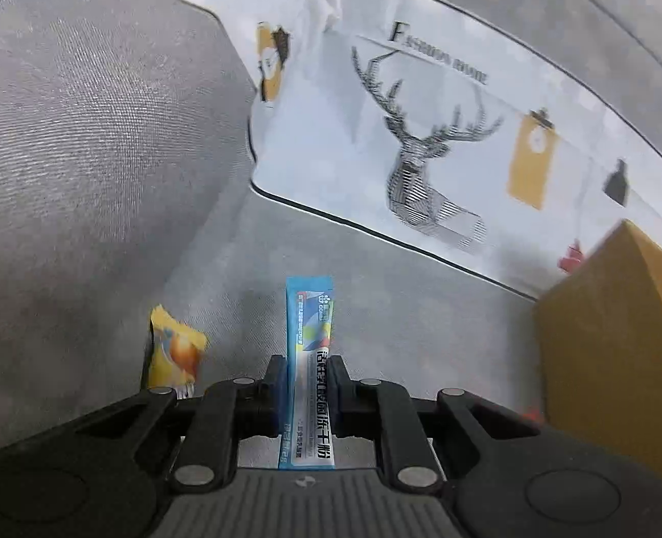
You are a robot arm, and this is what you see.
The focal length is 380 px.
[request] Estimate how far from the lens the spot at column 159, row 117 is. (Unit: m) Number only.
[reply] 0.126
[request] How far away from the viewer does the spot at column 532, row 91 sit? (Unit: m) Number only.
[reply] 0.390
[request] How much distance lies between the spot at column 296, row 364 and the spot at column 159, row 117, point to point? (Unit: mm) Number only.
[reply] 109
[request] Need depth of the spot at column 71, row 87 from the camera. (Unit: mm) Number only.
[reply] 92
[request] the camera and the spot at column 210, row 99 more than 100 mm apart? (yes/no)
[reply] yes
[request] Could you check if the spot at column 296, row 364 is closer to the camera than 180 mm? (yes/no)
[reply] yes
